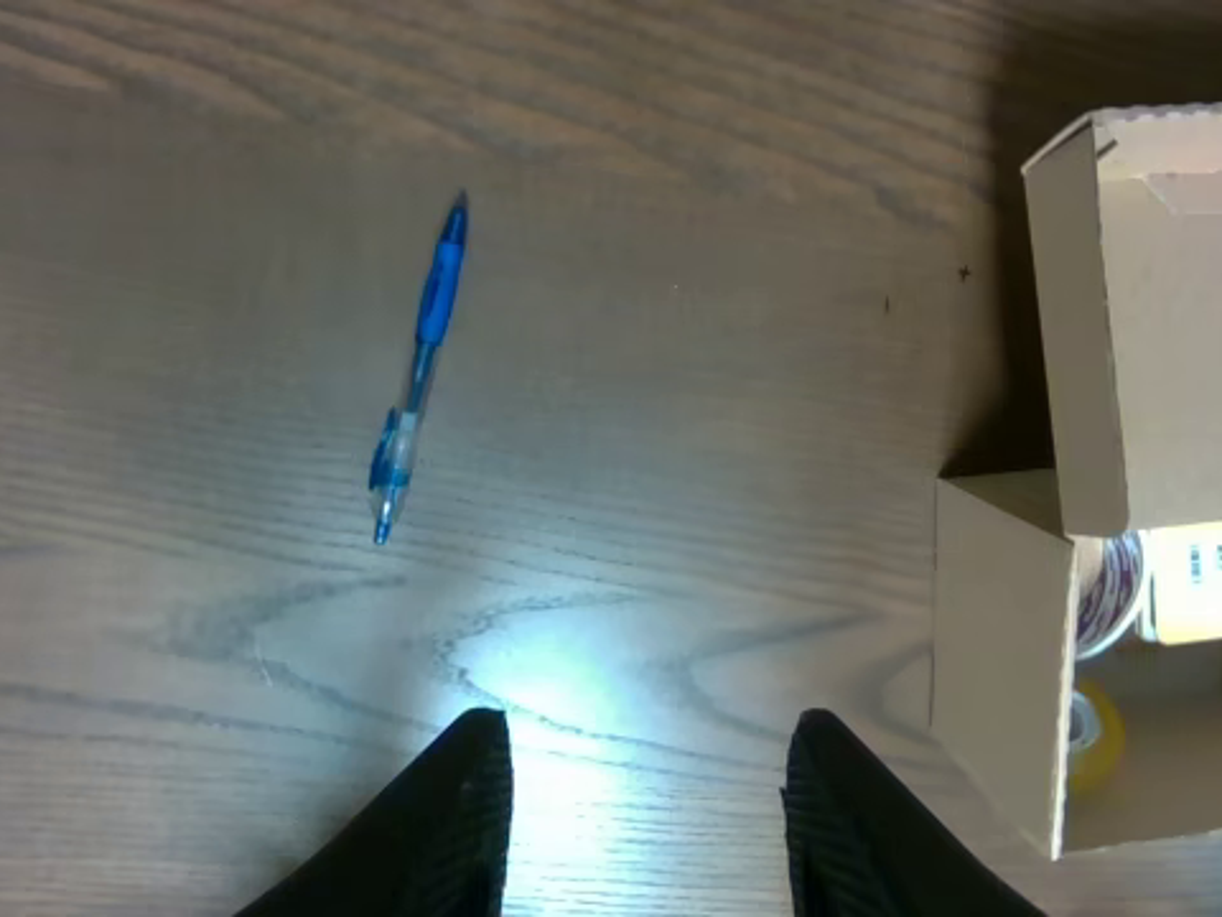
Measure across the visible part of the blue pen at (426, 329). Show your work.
Physical span ≈ 14.8 cm
Endpoints: (374, 537), (461, 191)
Span in pixels = √((461 − 374)² + (537 − 191)²) = 357 px
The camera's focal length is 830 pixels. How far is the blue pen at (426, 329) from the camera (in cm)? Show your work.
Depth = focal length × physical span ÷ span in pixels = 830 × 14.8 ÷ 357 = 34.4 cm
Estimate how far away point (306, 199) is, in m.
0.323
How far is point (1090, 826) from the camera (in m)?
0.336
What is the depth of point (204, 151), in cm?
31.3
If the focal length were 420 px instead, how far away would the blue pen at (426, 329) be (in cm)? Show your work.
Depth = focal length × physical span ÷ span in pixels = 420 × 14.8 ÷ 357 = 17.4 cm
